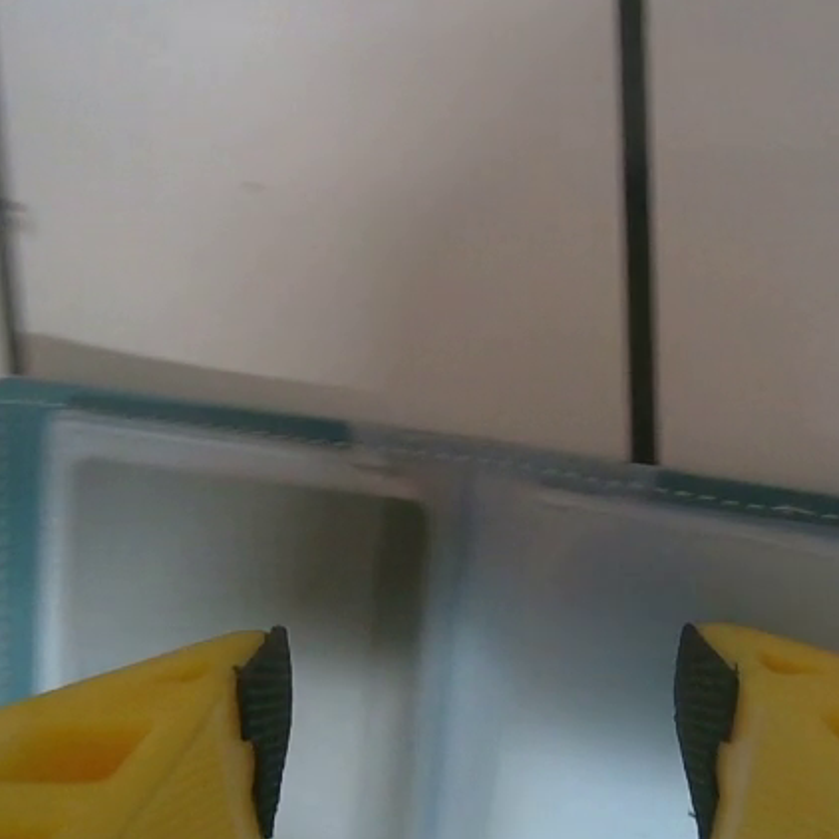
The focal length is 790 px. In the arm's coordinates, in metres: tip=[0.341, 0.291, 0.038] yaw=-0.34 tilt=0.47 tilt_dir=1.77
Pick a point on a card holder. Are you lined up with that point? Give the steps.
Card holder: pixel (525, 551)
Going straight down, the gripper lands at: (507, 626)
Offset right in the picture ≈ 0.003 m
Offset up in the picture ≈ 0.010 m
Picture right, in the arm's axes = (cos(yaw), sin(yaw)) = (cos(-0.34), sin(-0.34)) = (0.943, -0.333)
Picture up, in the arm's axes = (-sin(yaw), cos(yaw)) = (0.333, 0.943)
Move = offset right · picture right + offset up · picture up = 0.003 · (0.943, -0.333) + 0.010 · (0.333, 0.943) = (0.006, 0.008) m
Target = tip + move = (0.341, 0.291) + (0.006, 0.008) = (0.347, 0.299) m
Distance to move = √(0.006² + 0.008²) = 0.010 m
Lined up (within 0.02 m)? 0.010 < 0.02, so yes
